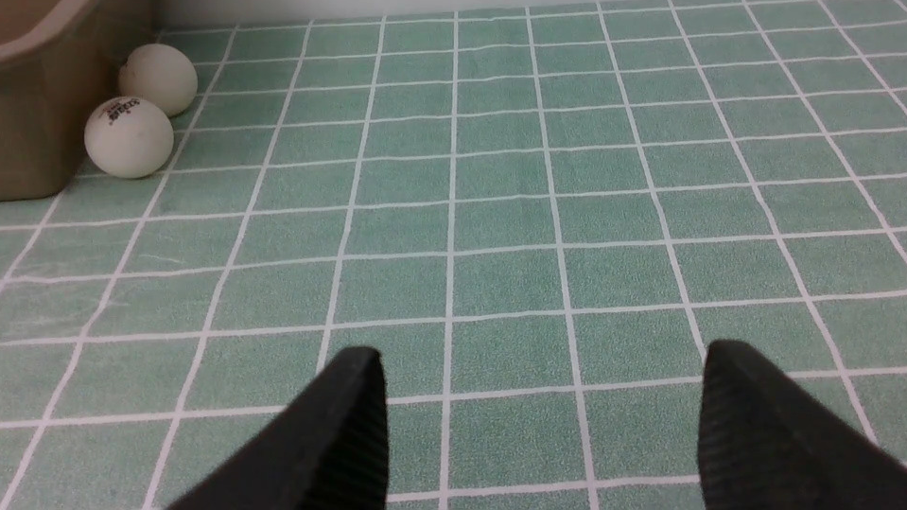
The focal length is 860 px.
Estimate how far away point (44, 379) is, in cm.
32.3
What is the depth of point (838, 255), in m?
0.361
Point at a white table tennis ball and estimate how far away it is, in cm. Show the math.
Position in the image: (128, 130)
Edge pixels: (129, 96), (129, 178)
Size in pixels = 178 - 96 = 82 px
True size ≈ 3.9 cm
Distance = focal length · true size / size in pixels = 860 · 3.9 / 82 = 40.9 cm
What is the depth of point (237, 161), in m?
0.440
